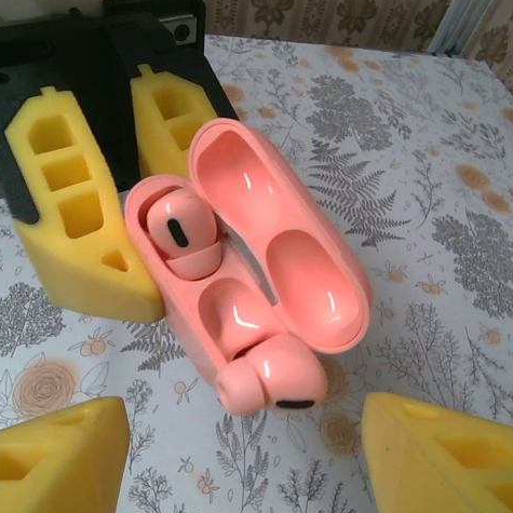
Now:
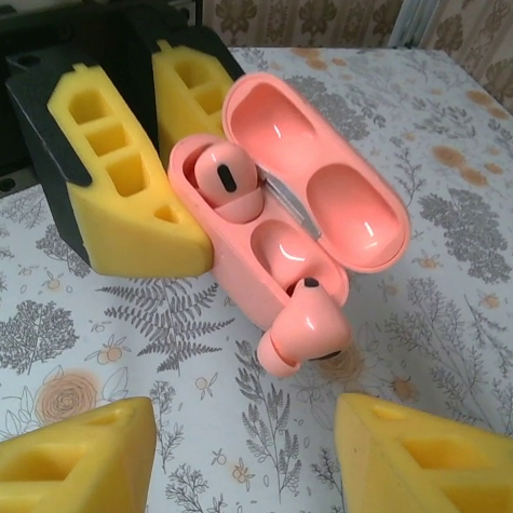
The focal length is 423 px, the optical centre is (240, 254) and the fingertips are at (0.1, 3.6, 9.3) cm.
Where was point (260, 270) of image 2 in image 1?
[203, 336]
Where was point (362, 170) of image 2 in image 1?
[323, 240]
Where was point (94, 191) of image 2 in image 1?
[40, 230]
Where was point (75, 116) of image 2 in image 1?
[34, 144]
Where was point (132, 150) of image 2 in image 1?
[90, 186]
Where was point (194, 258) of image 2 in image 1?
[143, 308]
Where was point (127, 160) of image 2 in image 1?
[84, 196]
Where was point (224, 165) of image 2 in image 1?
[174, 220]
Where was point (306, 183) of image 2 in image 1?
[266, 244]
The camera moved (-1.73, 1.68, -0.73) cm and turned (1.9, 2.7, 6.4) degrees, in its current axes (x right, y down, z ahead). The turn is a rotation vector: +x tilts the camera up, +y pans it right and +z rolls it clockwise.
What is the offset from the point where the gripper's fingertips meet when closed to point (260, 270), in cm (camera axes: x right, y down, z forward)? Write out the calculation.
In image 1: (203, 336)
Lens distortion: small
Without the rotation = (203, 336) rotated by (-1.9, -2.7, -6.4) degrees = (193, 356)
Parallax in y = 356 - 270 = 86 px
Pixels from centre = 356 - 254 = 102 px
Depth = (focal length * move down - pixels from centre * move ahead) / parallax = (423 * 1.68 - 102 * (-0.73)) / 86 = (710.64 - (-74.46)) / 86 = 785.1 / 86 = 9.1 cm
Right of the camera = (x - centre x) * depth / focal length = (260 - 240) * 9.1 / 423 = 0.4 cm
Down from the camera = (y - centre y) * depth / focal length = (270 - 254) * 9.1 / 423 = 0.3 cm
From the fingertips = (right, down, depth) - fingertips = (0.4, 0.3, 9.1) - (0.1, 3.6, 9.3) = (0.3, -3.3, -0.2) cm
Between the fingers? no
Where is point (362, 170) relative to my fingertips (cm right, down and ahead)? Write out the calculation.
In image 1: (323, 240)
Lens distortion: small
Without the rotation = (323, 240) rotated by (-1.9, -2.7, -6.4) degrees = (301, 246)
Parallax in y = 246 - 170 = 76 px
Pixels from centre = 246 - 254 = -8 px
Depth = (focal length * move down - pixels from centre * move ahead) / parallax = (423 * 1.68 - (-8) * (-0.73)) / 76 = (710.64 - 5.84) / 76 = 704.8 / 76 = 9.3 cm
Right of the camera = (x - centre x) * depth / focal length = (362 - 240) * 9.3 / 423 = 2.7 cm
Down from the camera = (y - centre y) * depth / focal length = (170 - 254) * 9.3 / 423 = -1.8 cm
From the fingertips = (right, down, depth) - fingertips = (2.7, -1.8, 9.3) - (0.1, 3.6, 9.3) = (2.6, -5.4, 0.0) cm
Between the fingers? no
